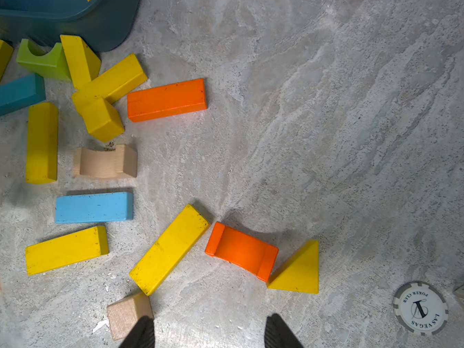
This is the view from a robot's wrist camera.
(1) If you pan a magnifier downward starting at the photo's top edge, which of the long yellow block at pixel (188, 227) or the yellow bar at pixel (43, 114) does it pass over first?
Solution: The yellow bar
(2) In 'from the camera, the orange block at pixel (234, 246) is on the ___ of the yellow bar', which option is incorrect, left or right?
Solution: Left
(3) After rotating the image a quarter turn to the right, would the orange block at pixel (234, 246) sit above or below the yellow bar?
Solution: Below
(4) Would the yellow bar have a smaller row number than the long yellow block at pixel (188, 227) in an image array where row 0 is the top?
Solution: Yes
